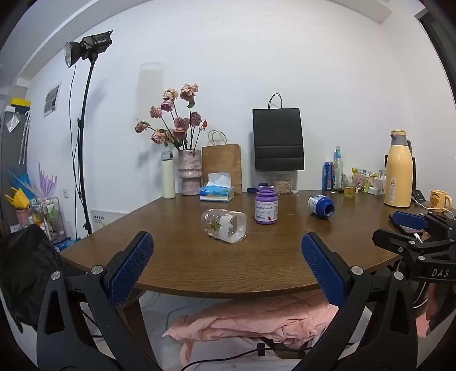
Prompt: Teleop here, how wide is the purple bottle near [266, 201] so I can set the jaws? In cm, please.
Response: About 6.0 centimeters

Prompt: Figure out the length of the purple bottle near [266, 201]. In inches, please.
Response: About 4.1 inches

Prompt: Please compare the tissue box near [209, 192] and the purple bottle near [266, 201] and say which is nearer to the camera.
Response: The purple bottle

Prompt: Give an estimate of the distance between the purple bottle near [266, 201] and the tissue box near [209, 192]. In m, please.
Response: About 0.358 meters

